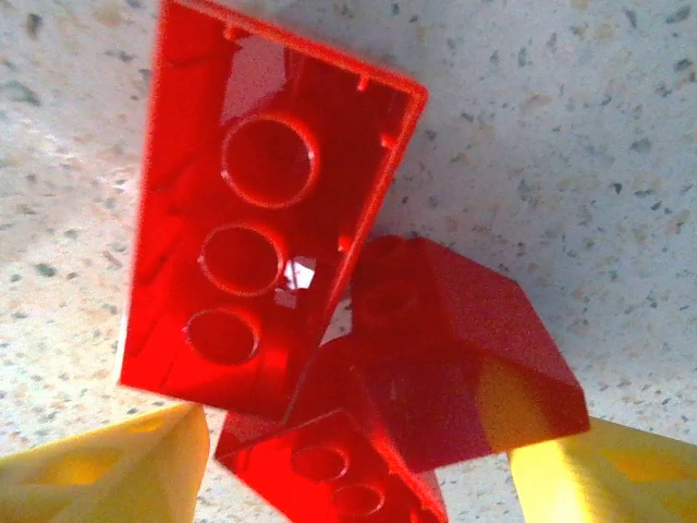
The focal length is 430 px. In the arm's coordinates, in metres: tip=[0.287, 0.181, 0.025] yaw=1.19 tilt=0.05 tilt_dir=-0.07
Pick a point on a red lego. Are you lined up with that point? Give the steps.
Red lego: pixel (279, 135)
Going straight down, the gripper lands at: (356, 424)
Error right in the image ≈ -0.010 m
Error up in the image ≈ 0.064 m
Image right, in the arm's axes = (cos(yaw), sin(yaw)) = (cos(1.19), sin(1.19)) = (0.372, 0.928)
Image up, in the arm's axes = (-sin(yaw), cos(yaw)) = (-0.928, 0.372)
Move = error right × image right + error up × image up = -0.010 × (0.372, 0.928) + 0.064 × (-0.928, 0.372) = (-0.063, 0.015) m
Goal = tip + move = (0.287, 0.181) + (-0.063, 0.015) = (0.224, 0.196) m
Length of the move = √((-0.063)² + 0.015²) = 0.065 m
Lined up (within 0.02 m)? 0.065 ≥ 0.02, so no
